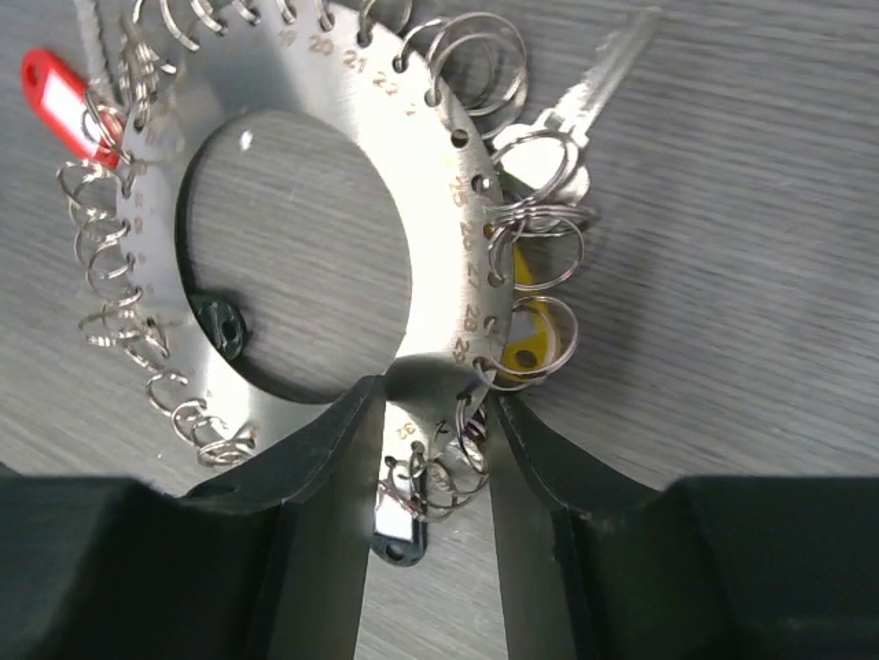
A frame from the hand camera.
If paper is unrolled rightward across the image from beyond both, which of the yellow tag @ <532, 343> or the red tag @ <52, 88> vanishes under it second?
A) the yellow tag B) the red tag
A
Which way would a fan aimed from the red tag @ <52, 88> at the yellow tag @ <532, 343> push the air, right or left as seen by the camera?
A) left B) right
B
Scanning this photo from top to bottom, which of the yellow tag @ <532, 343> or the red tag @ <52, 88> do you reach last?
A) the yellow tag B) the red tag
A
